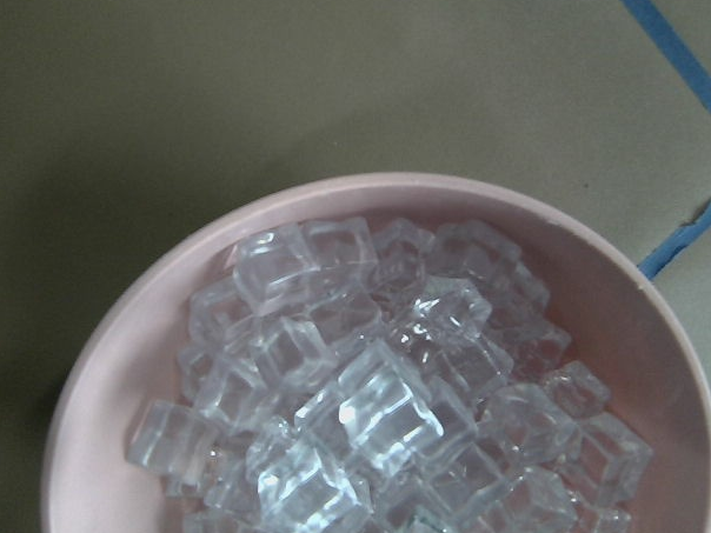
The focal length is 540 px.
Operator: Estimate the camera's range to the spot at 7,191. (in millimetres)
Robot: 235 mm.
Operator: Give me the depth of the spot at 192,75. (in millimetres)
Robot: Looks like 233 mm.
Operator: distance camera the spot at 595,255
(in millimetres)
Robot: Its depth is about 157 mm.
